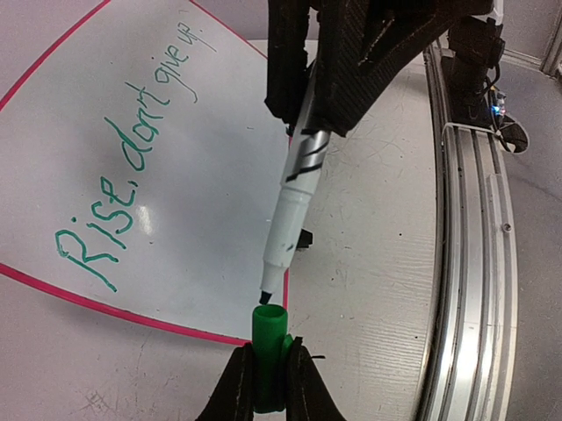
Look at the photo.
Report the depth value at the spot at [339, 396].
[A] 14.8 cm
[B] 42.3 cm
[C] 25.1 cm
[C] 25.1 cm

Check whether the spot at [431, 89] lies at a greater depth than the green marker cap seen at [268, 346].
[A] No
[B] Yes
[B] Yes

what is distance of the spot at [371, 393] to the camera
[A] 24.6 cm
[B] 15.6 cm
[A] 24.6 cm

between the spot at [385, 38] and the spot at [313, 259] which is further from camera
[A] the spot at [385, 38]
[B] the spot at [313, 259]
[B] the spot at [313, 259]

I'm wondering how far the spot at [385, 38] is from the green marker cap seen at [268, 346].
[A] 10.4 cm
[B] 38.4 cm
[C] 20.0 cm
[A] 10.4 cm

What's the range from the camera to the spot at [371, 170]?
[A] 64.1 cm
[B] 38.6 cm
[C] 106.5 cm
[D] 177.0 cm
[B] 38.6 cm

